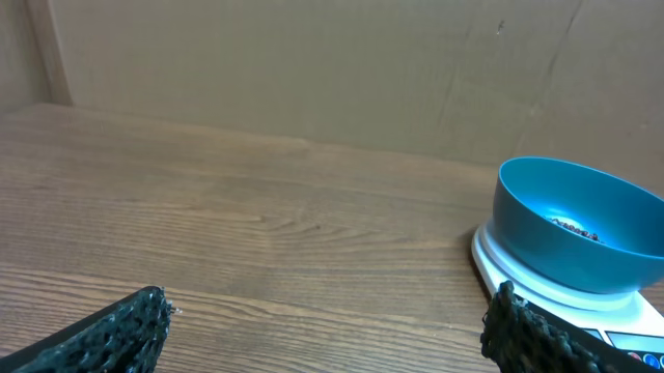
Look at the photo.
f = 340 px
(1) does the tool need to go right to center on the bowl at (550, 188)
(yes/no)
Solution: Yes
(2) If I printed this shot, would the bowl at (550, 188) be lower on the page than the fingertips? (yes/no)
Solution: No.
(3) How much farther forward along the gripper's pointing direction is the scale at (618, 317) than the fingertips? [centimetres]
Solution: Approximately 14.7 cm.
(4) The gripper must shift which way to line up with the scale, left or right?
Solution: Right!
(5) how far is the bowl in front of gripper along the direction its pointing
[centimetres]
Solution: I'd say 28.4 cm.
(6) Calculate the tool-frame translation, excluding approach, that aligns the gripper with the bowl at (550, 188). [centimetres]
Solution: Move the gripper 25.6 cm to the right and 10.2 cm down.
